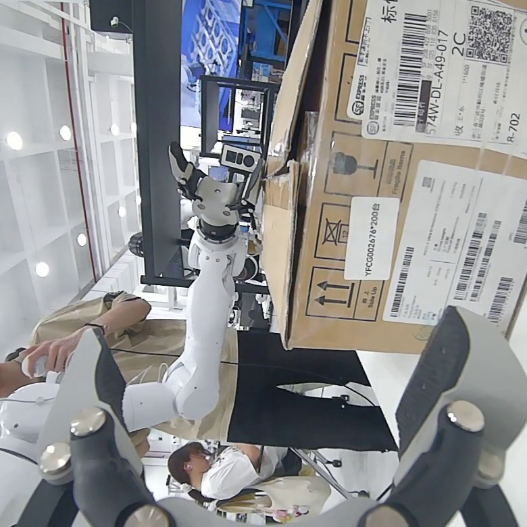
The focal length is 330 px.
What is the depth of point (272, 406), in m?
0.989
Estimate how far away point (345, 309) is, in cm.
22.0
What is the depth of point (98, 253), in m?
5.062
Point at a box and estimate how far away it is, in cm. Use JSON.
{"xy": [413, 198], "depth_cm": 19.4}
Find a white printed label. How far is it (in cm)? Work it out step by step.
Location: (368, 246)
Edge pixels: (367, 279), (376, 197)
Apparent span = √((376 - 367)² + (279 - 197)²) = 82 px
True span ≈ 5.2 cm
Depth = focal length × true span / apparent span = 330 × 5.2 / 82 = 20.9 cm
